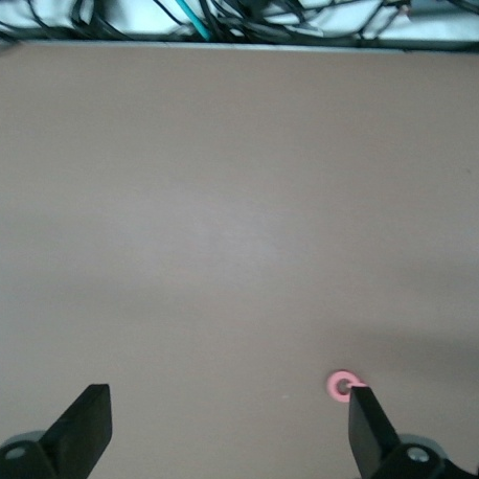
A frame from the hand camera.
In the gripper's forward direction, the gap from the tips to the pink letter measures ten inches.
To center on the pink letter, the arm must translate right.
